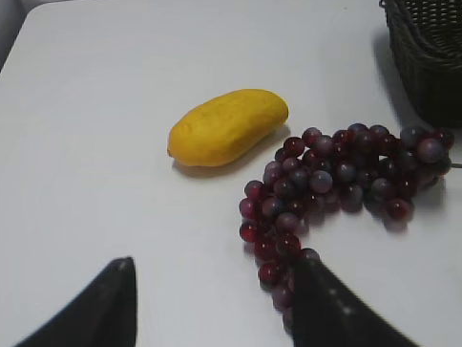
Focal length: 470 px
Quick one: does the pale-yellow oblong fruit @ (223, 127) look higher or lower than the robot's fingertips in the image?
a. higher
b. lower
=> a
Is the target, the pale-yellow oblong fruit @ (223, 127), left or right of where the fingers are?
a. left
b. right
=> b
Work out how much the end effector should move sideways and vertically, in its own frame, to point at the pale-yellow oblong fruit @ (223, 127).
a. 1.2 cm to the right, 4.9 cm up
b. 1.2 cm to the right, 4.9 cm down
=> b
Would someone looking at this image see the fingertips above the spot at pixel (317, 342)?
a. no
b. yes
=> b
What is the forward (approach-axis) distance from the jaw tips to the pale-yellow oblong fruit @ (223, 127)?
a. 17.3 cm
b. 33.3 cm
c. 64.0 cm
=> b
